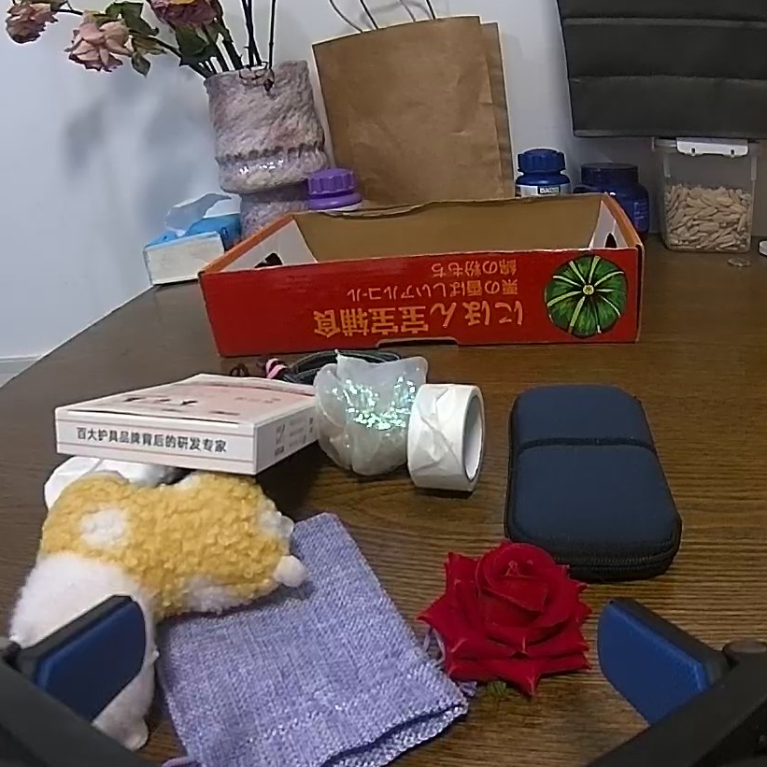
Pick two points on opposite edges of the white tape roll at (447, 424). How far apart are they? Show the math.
Physical size ≈ 5.0 cm
Opposite edges: (445, 384), (445, 490)
Size in the image = 490 - 384 = 106 px
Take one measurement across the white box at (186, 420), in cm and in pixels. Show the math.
Physical size ≈ 12.0 cm
Opposite edges: (57, 408), (314, 432)
Size in the image = √((314 - 57)² + (432 - 408)²) = 258 px
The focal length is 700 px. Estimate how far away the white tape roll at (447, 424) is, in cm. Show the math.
Distance from the camera = focal length · physical size / size in the image = 700 · 5.0 / 106 = 33.0 cm
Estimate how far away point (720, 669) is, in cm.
8.7
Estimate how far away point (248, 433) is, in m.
0.271
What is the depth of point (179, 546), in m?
0.256
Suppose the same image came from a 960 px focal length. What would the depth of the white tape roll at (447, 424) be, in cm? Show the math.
Distance from the camera = focal length · physical size / size in the image = 960 · 5.0 / 106 = 45.3 cm
